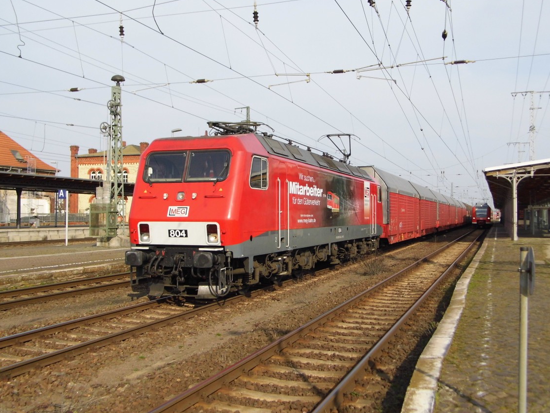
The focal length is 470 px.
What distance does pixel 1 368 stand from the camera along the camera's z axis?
555 centimetres

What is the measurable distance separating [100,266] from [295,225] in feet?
24.2

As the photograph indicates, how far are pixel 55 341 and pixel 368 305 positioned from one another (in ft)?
19.7

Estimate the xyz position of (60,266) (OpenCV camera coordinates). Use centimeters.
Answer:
(-697, 195, 1519)

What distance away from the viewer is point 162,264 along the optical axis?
9.08 metres

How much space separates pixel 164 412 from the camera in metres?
4.45

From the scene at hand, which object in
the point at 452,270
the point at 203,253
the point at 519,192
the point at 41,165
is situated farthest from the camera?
the point at 41,165

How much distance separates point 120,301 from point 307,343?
5306mm

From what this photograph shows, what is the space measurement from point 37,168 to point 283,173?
160 feet

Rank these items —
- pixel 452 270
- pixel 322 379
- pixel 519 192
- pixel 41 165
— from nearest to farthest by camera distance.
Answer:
pixel 322 379 → pixel 452 270 → pixel 519 192 → pixel 41 165

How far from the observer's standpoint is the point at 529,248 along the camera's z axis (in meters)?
3.57

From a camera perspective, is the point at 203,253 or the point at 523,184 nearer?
the point at 203,253

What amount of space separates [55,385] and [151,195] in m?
4.71

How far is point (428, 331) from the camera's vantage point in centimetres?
761

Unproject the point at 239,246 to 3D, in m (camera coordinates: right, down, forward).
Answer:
(-0.67, 0.77, 8.99)

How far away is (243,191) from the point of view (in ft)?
29.9

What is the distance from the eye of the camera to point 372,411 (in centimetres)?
462

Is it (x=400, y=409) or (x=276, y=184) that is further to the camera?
(x=276, y=184)

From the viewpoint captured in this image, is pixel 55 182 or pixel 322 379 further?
pixel 55 182

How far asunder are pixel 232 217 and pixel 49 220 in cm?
4075

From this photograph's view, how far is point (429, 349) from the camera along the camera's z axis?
5890 millimetres

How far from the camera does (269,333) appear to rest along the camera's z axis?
754 cm

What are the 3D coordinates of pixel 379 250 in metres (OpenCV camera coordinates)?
(5.17, 2.15, 23.18)
